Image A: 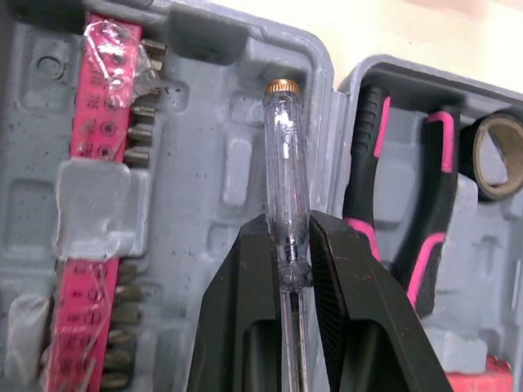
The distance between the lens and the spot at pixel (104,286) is 10.4 centimetres.
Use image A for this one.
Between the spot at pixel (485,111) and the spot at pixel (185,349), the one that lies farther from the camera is the spot at pixel (485,111).
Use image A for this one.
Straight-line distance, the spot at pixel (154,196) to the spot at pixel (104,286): 3.4 centimetres.
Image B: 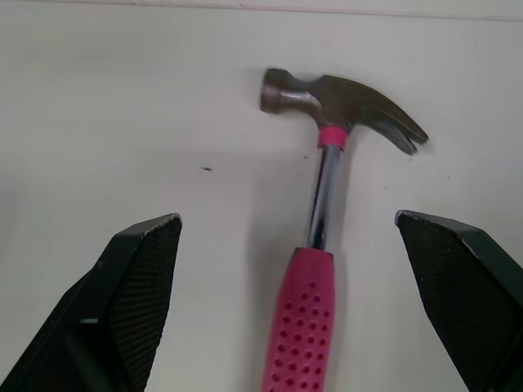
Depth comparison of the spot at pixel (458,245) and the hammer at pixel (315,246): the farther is the hammer at pixel (315,246).
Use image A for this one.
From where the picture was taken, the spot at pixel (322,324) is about 7.5 centimetres away.
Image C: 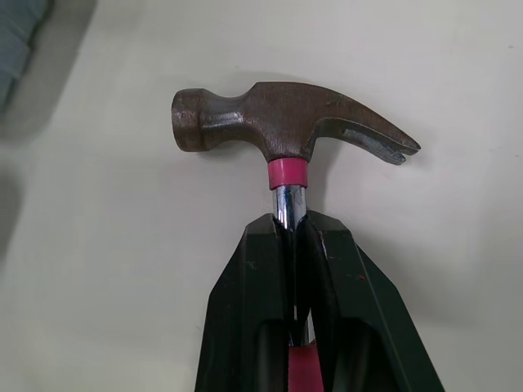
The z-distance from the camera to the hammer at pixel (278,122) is 9.7 centimetres.
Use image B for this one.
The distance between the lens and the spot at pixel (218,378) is 11.8 centimetres.
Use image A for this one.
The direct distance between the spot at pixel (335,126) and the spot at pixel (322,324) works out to 7.8 centimetres.
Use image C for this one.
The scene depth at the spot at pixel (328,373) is 6.7 centimetres.
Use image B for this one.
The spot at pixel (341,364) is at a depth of 11.7 centimetres.
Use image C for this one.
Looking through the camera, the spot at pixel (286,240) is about 9.5 centimetres away.
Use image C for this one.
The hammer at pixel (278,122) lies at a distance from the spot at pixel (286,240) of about 3.5 centimetres.
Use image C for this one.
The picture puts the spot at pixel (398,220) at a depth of 9.8 centimetres.
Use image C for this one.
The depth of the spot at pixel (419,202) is 9.8 centimetres.
